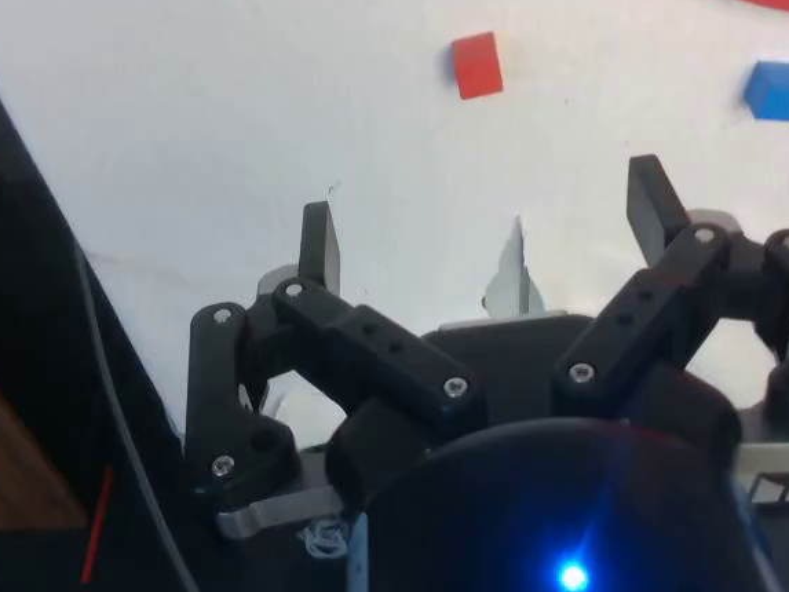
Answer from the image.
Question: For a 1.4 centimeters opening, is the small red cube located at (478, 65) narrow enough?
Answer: nope

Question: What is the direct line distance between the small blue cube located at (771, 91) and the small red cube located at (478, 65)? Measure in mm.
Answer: A straight line from the small blue cube located at (771, 91) to the small red cube located at (478, 65) would be 201 millimeters long.

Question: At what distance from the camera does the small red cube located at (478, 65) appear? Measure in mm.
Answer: The small red cube located at (478, 65) lies at roughly 556 millimeters from the camera.

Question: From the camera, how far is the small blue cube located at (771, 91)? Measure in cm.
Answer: Looking through the camera, the small blue cube located at (771, 91) is about 57.1 centimeters away.

